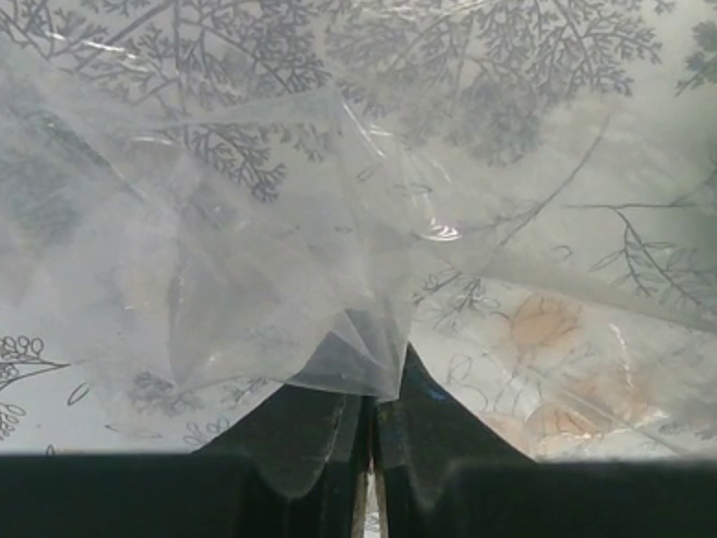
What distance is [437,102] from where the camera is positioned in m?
0.134

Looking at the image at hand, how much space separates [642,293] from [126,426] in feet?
0.436

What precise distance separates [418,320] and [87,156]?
8.1cm

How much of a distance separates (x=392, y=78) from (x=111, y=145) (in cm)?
5.4

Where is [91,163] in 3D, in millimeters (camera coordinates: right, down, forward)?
(-51, -20, 138)

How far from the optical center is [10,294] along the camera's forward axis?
0.158 meters

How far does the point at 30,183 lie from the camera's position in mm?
140

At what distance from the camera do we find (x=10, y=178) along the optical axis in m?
0.139

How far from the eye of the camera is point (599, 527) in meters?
0.031

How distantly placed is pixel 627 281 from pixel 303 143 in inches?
3.28

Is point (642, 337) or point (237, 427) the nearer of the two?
point (237, 427)

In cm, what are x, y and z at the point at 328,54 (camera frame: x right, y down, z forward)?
(-0.5, -3.8, 12.7)

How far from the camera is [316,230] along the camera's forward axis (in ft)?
0.495

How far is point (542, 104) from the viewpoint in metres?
0.136

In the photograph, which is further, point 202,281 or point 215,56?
point 202,281

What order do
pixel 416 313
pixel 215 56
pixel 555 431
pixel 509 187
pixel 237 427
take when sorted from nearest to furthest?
pixel 237 427 < pixel 215 56 < pixel 509 187 < pixel 416 313 < pixel 555 431

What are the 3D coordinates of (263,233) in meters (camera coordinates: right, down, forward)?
(-0.020, -0.007, 0.151)

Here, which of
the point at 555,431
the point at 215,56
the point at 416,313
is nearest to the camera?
the point at 215,56

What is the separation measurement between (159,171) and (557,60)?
0.077 m

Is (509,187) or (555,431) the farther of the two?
(555,431)

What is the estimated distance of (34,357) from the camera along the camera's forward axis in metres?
0.171

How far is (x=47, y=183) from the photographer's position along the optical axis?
0.140 m

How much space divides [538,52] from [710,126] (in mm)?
41
